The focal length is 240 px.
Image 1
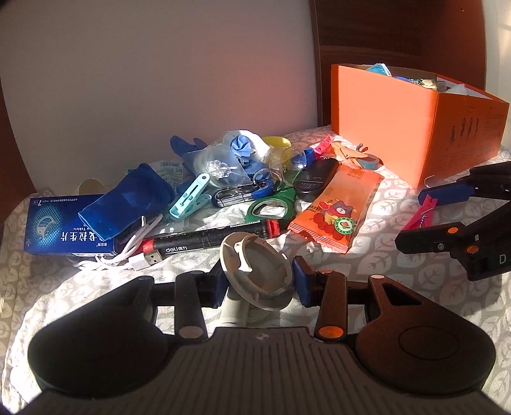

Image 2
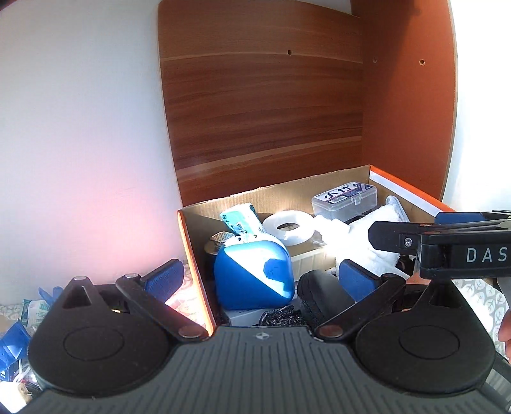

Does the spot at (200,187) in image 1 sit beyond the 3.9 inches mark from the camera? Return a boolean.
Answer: true
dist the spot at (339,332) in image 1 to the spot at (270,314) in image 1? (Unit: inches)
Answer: about 3.0 inches
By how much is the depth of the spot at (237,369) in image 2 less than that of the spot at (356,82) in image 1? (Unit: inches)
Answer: 7.4 inches
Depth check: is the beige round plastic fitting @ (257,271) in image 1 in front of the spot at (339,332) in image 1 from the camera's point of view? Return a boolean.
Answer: false
